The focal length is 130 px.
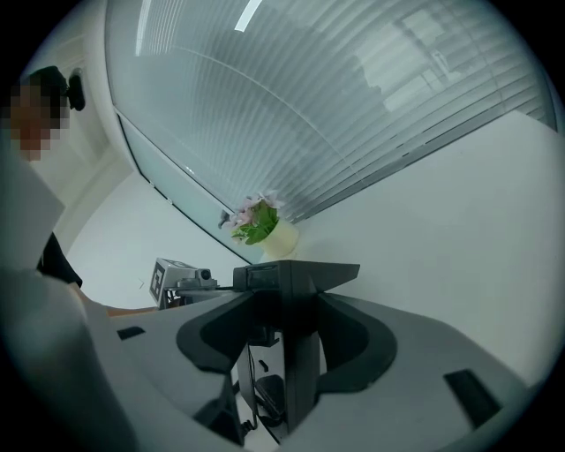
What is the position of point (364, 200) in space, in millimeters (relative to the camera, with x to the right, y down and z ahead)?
(180, -54, 269)

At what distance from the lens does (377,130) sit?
0.206 m

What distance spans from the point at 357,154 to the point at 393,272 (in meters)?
0.263

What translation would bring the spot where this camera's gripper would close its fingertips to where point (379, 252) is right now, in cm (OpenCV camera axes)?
(15.1, -1.1, 6.7)

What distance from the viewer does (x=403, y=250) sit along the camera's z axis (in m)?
0.143

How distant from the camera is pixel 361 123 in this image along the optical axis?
0.211m

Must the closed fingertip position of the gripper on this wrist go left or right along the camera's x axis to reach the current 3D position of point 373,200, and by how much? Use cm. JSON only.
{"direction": "right", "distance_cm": 19.4}

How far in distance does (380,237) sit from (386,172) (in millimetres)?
187

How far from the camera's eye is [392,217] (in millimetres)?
185

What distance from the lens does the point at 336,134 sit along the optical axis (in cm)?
25.3

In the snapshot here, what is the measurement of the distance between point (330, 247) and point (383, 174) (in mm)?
222

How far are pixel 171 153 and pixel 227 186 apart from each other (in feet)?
1.303

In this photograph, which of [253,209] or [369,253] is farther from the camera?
[253,209]

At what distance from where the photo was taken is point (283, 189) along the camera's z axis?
0.443 meters

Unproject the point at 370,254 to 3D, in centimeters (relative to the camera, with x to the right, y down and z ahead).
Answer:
(13.6, 4.7, 18.5)

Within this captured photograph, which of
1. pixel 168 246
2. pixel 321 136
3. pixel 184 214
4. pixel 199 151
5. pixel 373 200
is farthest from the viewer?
pixel 184 214

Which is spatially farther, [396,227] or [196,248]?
[196,248]

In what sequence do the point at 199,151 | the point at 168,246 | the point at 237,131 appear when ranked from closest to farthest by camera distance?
the point at 237,131 < the point at 199,151 < the point at 168,246

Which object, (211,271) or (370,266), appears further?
(211,271)

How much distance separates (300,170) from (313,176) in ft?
0.134

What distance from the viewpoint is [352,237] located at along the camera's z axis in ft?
0.784

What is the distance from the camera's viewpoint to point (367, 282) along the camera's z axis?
16.2 cm

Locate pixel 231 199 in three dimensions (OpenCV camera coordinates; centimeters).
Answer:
(-25.4, -12.3, 62.5)

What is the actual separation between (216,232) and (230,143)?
3.570ft

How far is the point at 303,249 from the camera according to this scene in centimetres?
35.4

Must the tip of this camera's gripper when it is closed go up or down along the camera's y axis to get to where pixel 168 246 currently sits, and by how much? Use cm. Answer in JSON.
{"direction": "down", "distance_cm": 18.9}

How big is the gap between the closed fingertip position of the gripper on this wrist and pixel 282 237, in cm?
26.0
